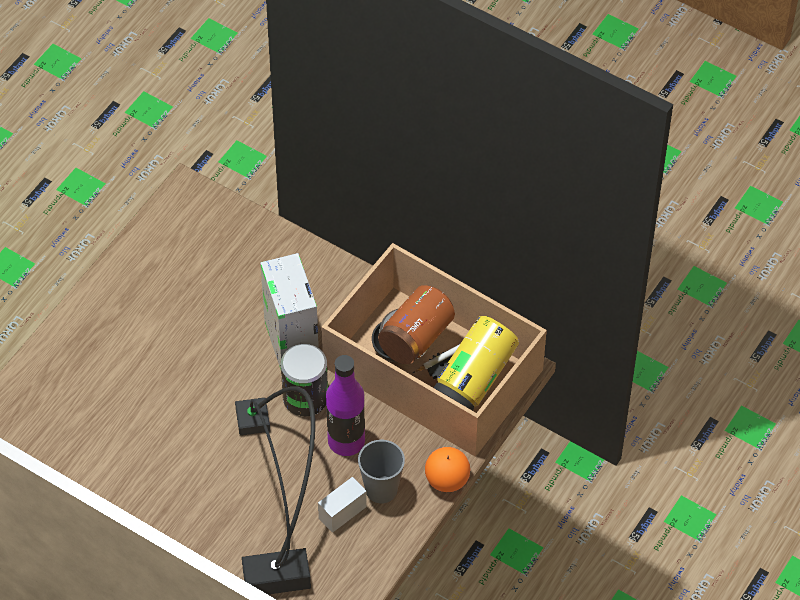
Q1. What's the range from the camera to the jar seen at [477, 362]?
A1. Maybe 413 cm.

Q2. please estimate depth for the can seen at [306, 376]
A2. The depth is 415 cm.

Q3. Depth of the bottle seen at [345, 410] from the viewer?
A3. 408 cm from the camera.

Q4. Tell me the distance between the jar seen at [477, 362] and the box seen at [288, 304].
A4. approx 31 cm

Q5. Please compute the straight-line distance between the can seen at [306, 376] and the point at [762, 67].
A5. 183 cm or so.

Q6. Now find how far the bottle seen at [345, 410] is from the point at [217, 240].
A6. Looks like 50 cm.

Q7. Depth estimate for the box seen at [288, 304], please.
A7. The box seen at [288, 304] sits about 415 cm away.

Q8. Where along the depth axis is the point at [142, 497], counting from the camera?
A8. Roughly 415 cm from the viewpoint.

